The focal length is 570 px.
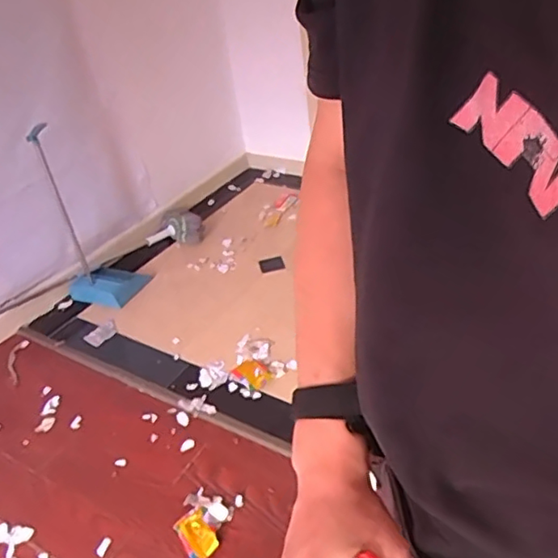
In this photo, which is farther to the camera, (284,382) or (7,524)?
(284,382)

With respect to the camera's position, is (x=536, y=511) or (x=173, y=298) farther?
(x=173, y=298)

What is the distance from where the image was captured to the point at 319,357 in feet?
1.35

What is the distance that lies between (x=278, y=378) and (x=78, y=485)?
25.57 inches

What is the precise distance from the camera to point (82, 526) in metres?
1.51

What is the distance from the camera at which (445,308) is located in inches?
11.52

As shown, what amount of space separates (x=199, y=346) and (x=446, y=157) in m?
1.82

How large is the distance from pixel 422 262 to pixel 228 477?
140.3 cm

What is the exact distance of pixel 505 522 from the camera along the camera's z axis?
30.7 centimetres

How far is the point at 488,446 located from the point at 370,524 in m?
0.10

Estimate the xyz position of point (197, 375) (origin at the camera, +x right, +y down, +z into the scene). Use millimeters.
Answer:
(-266, 318, 1905)

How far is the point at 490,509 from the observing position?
31.0cm

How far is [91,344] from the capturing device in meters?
2.10

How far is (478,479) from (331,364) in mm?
133

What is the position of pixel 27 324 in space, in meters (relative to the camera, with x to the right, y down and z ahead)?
(-0.951, 0.174, 2.239)

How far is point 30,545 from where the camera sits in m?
1.50

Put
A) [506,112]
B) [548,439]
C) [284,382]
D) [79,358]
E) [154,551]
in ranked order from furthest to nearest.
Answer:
[79,358] → [284,382] → [154,551] → [548,439] → [506,112]

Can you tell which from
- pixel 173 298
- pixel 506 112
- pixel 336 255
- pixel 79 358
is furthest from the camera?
pixel 173 298

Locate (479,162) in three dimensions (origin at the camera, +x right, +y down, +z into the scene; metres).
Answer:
(0.087, -0.050, 0.245)

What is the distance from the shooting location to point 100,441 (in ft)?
5.71

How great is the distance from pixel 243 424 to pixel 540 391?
152.5 centimetres

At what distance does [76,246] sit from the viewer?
227.4 cm

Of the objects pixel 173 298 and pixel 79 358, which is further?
pixel 173 298
